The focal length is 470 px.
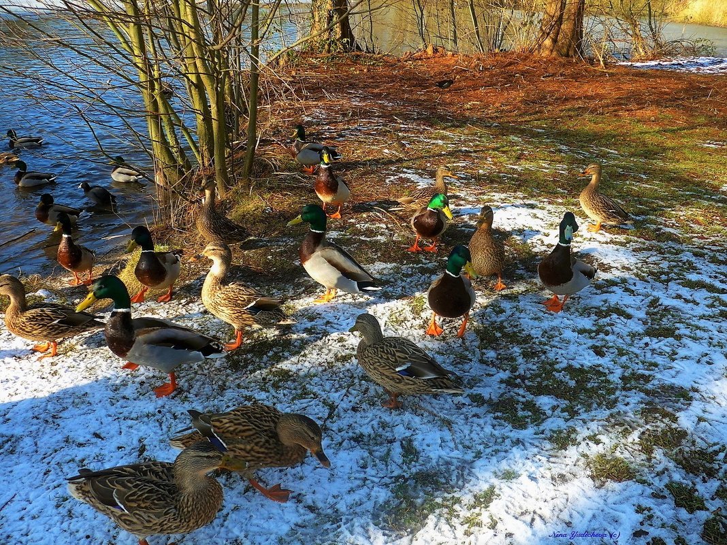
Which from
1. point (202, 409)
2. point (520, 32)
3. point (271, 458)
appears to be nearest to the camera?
point (271, 458)

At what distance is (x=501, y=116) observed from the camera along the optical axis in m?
10.3

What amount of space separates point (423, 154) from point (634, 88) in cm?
721

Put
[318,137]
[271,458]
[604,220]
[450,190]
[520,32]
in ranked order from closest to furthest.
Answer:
[271,458]
[604,220]
[450,190]
[318,137]
[520,32]

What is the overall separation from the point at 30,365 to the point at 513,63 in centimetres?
1429

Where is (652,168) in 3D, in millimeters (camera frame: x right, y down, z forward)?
(4755, -1714, 7668)

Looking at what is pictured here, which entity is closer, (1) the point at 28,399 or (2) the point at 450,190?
(1) the point at 28,399

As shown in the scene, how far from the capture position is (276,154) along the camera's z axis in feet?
27.1

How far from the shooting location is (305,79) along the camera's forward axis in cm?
1266

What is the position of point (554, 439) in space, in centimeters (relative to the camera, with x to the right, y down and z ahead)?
(129, 112, 314)

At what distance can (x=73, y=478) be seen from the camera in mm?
2639

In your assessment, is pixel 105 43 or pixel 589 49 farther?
pixel 589 49

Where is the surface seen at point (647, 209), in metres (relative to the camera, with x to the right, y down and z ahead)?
(3.83, -0.85, 6.29)

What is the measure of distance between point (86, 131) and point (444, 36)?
13662 mm

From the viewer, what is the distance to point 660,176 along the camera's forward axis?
7.35 metres

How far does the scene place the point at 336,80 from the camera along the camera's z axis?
42.4 ft

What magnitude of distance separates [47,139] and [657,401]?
14.8m

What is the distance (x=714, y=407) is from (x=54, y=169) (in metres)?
12.8

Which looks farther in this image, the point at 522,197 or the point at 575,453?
the point at 522,197

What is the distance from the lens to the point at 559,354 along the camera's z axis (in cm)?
388

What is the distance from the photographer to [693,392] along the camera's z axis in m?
3.43

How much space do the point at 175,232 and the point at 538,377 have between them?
4.94m

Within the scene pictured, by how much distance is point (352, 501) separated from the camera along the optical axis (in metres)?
2.82
